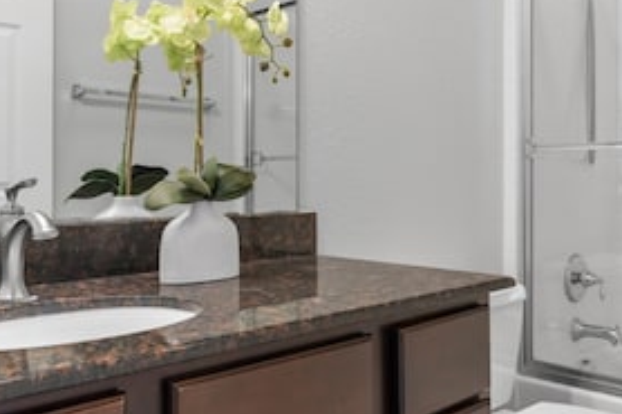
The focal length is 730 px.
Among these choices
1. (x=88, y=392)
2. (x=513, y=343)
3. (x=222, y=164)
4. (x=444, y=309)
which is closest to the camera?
(x=88, y=392)

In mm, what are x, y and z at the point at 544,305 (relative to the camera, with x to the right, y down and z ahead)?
(755, 315, 2305)

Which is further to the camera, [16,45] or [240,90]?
[240,90]

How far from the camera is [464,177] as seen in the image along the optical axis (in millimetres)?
2093

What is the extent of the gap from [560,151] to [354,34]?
2.90 ft

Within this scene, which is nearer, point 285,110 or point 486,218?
point 285,110

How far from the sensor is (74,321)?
1.05 meters

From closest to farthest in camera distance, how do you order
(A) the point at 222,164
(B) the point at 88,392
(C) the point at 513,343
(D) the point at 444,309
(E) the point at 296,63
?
1. (B) the point at 88,392
2. (D) the point at 444,309
3. (A) the point at 222,164
4. (E) the point at 296,63
5. (C) the point at 513,343

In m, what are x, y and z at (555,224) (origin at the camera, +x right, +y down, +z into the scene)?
(0.78, 0.06, 2.27)

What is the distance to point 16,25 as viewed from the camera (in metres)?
1.20

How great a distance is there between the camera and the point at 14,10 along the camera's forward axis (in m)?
1.20

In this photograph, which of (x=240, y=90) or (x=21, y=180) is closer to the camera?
(x=21, y=180)

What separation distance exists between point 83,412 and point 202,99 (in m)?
0.84

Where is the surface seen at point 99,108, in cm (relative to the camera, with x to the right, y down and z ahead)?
(-37, -17, 130)

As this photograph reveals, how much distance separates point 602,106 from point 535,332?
0.78m

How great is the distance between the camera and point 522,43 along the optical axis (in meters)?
2.22

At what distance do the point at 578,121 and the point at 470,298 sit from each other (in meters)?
1.37

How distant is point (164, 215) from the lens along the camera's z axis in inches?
54.7

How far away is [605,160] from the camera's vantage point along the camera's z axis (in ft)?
7.56

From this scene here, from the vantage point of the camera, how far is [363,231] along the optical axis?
179 centimetres

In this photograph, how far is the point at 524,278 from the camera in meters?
2.24

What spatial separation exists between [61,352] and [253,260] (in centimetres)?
77

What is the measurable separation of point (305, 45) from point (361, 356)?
0.88 metres
